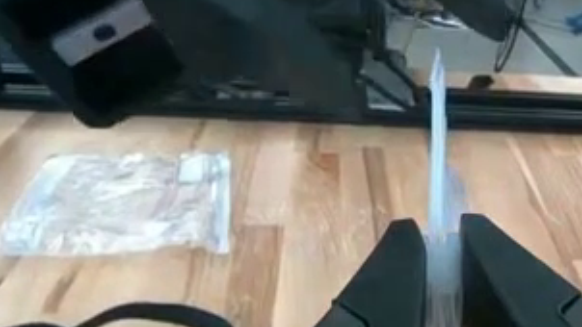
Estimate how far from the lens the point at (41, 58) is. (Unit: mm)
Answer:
about 192 mm
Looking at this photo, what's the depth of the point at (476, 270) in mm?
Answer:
about 82 mm
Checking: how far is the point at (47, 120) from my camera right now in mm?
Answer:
about 658 mm
